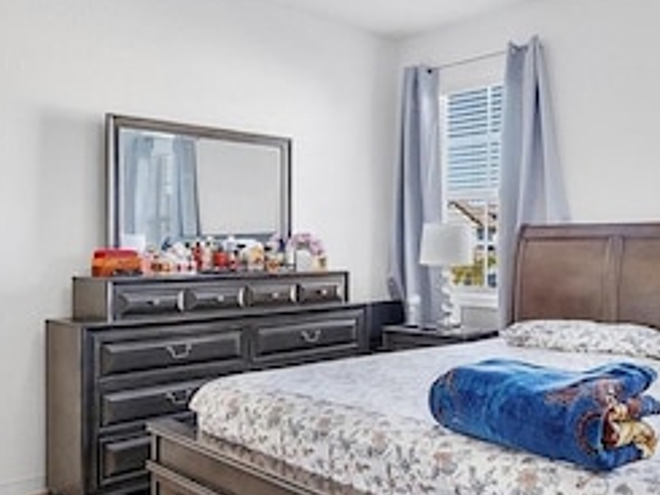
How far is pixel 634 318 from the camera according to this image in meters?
3.72

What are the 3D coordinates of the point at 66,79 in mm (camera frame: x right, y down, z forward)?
(-1360, -905, 4251)

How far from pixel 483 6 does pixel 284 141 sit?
1644mm

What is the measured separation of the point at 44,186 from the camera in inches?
165

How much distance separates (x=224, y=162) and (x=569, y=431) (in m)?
3.43

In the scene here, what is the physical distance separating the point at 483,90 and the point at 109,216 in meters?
2.65

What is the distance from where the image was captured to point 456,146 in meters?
5.38

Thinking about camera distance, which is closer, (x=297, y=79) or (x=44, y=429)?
(x=44, y=429)

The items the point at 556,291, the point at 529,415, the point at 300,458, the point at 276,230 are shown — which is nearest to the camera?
the point at 529,415

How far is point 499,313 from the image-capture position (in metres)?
4.84

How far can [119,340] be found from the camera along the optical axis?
153 inches

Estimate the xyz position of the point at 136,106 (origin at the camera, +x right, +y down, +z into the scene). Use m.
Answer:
(-1.06, -0.81, 4.47)

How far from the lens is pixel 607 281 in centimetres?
388

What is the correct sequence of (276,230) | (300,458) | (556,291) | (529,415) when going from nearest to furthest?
(529,415) → (300,458) → (556,291) → (276,230)

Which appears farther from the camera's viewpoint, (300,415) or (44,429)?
(44,429)

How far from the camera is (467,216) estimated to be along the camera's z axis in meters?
5.32

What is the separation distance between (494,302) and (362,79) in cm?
197

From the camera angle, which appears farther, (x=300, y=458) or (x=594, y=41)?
(x=594, y=41)

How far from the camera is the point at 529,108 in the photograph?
457 centimetres

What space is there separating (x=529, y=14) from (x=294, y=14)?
161cm

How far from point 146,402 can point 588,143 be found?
2.94m

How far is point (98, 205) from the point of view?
14.2ft

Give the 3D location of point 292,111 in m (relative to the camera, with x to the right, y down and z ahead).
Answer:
(-0.21, -0.93, 5.14)
